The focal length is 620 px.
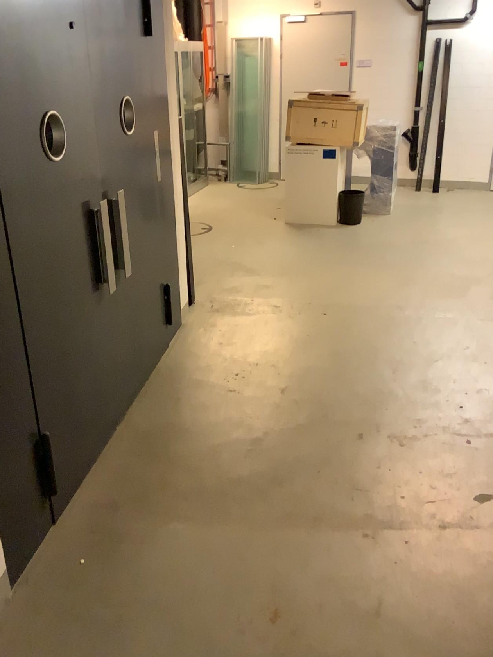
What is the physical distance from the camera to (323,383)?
3.75 meters

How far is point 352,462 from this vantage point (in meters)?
3.03

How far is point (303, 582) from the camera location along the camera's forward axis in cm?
236

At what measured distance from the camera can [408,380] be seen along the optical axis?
3767 mm

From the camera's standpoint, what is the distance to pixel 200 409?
11.5ft

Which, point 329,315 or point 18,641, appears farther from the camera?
point 329,315

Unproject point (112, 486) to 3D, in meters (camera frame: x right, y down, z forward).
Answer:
(-0.62, 0.72, 2.89)

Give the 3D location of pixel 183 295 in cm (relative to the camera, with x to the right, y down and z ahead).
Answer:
(-45, -24, 445)

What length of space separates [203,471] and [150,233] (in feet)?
5.22

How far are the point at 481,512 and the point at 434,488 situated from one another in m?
0.22

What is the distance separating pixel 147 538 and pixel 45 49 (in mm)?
1970

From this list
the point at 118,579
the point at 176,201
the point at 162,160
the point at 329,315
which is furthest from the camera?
the point at 329,315

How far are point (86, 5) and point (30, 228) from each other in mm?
1079

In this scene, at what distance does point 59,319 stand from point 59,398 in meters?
0.33

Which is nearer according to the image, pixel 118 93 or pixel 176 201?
pixel 118 93

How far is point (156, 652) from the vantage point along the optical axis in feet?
6.85

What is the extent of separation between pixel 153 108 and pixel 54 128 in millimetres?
1491

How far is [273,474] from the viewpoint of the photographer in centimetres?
296

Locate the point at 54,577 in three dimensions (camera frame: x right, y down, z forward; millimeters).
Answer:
(-733, 944, 2391)

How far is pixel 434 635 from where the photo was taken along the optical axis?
2.14m

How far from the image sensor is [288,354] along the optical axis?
4.11 metres

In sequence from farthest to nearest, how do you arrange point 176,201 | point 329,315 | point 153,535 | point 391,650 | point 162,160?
point 329,315
point 176,201
point 162,160
point 153,535
point 391,650

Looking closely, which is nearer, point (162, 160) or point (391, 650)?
point (391, 650)
